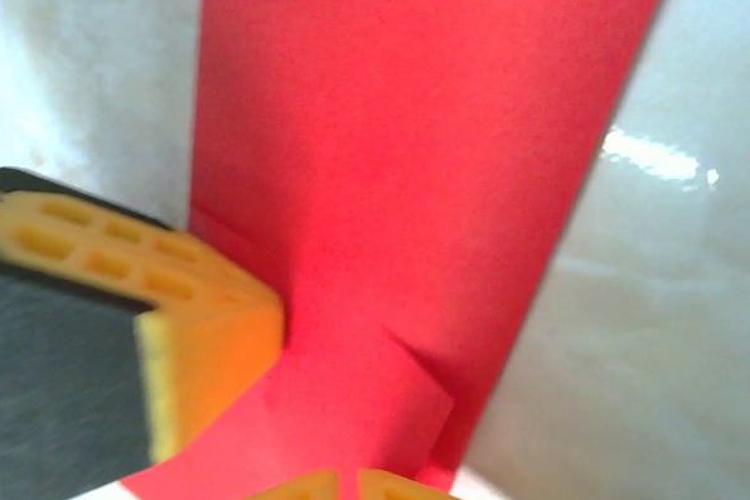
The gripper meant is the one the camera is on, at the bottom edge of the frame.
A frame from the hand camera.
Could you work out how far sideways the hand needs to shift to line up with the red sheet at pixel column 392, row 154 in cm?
Measured left/right from the fingertips, the red sheet at pixel column 392, row 154 sits 0.8 centimeters to the right.
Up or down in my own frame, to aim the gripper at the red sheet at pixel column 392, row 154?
For pointing at the red sheet at pixel column 392, row 154, the required vertical shift in the gripper's frame is up.
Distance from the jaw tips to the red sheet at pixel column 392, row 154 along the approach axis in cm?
To be level with the red sheet at pixel column 392, row 154, the gripper must still advance 2.5 centimeters.
